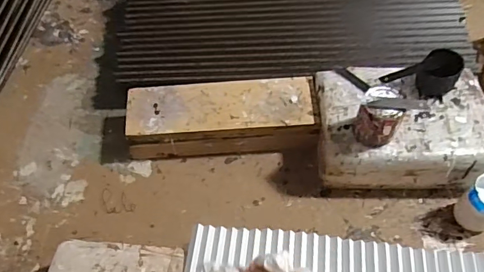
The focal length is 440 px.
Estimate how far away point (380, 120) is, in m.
0.638
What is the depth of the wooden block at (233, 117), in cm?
79.4
